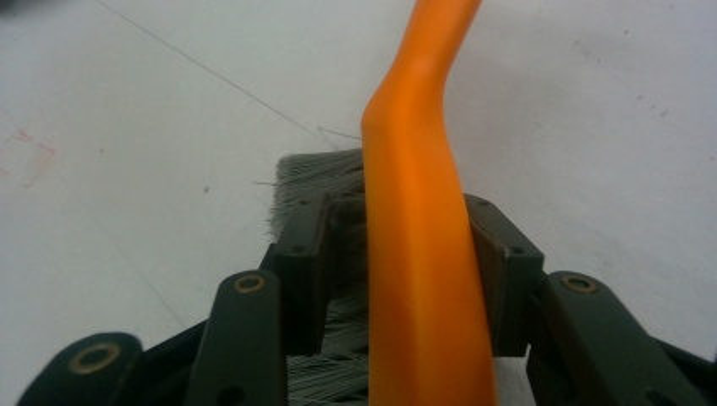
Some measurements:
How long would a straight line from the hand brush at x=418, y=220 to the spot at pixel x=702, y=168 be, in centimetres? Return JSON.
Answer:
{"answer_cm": 10.1}
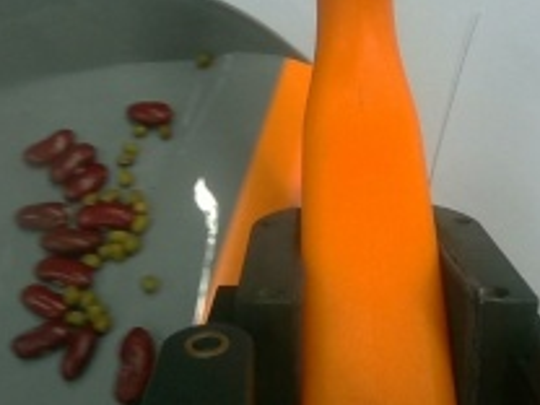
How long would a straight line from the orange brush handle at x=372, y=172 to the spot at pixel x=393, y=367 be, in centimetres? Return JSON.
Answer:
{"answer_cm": 3.3}
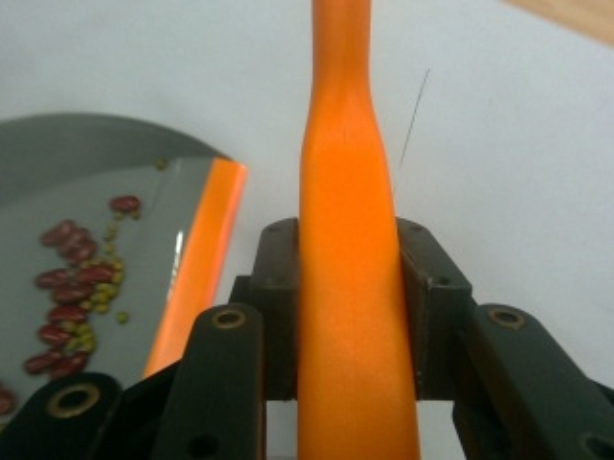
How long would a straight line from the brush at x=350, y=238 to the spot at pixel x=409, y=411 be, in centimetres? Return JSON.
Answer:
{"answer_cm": 3.6}
